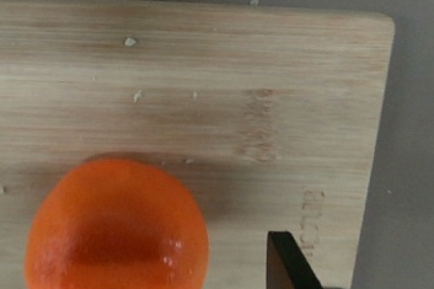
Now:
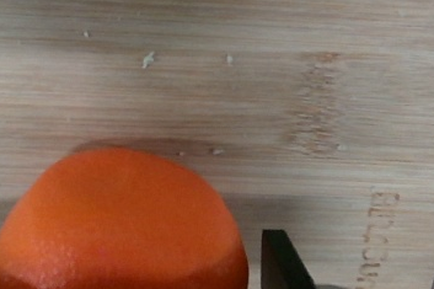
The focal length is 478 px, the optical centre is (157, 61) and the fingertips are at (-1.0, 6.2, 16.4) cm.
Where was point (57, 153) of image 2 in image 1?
[72, 163]
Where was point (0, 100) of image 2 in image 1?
[32, 125]
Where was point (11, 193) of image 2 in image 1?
[39, 193]
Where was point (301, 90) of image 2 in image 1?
[247, 116]
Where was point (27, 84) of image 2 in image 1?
[52, 113]
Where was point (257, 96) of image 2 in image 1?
[216, 121]
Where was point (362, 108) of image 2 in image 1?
[292, 129]
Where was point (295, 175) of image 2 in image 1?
[246, 178]
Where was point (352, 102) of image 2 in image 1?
[284, 125]
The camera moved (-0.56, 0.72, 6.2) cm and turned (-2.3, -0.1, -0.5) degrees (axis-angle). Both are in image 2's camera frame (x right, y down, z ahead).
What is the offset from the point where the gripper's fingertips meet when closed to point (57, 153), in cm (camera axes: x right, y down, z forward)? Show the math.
In image 1: (72, 163)
Lens distortion: small
With the camera's turn undone = (72, 163) rotated by (2.3, 0.1, 0.5) degrees = (73, 142)
Parallax in x = 73 - 57 = 16 px
Pixels from centre = 73 - 157 = -84 px
Depth = (focal length * move right - pixels from centre * move ahead) / parallax = (478 * (-0.56) - (-84) * 6.2) / 16 = (-267.68 - (-520.8)) / 16 = 253.12 / 16 = 15.8 cm
Right of the camera = (x - centre x) * depth / focal length = (57 - 157) * 15.8 / 478 = -3.3 cm
Down from the camera = (y - centre y) * depth / focal length = (153 - 61) * 15.8 / 478 = 3.0 cm
Offset = (right, down, depth) - fingertips = (-3.3, 3.0, 15.8) - (-1.0, 6.2, 16.4) = (-2.3, -3.2, -0.6) cm
Between the fingers? no
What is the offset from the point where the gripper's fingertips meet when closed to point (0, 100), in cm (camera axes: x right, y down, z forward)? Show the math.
In image 1: (32, 125)
Lens distortion: small
With the camera's turn undone = (32, 125) rotated by (2.3, 0.1, 0.5) degrees = (33, 104)
Parallax in x = 33 - 0 = 33 px
Pixels from centre = 33 - 157 = -124 px
Depth = (focal length * move right - pixels from centre * move ahead) / parallax = (478 * (-0.56) - (-124) * 6.2) / 33 = (-267.68 - (-768.8)) / 33 = 501.12 / 33 = 15.2 cm
Right of the camera = (x - centre x) * depth / focal length = (0 - 157) * 15.2 / 478 = -5.0 cm
Down from the camera = (y - centre y) * depth / focal length = (100 - 61) * 15.2 / 478 = 1.2 cm
Offset = (right, down, depth) - fingertips = (-5.0, 1.2, 15.2) - (-1.0, 6.2, 16.4) = (-4.0, -5.0, -1.2) cm
Between the fingers? no
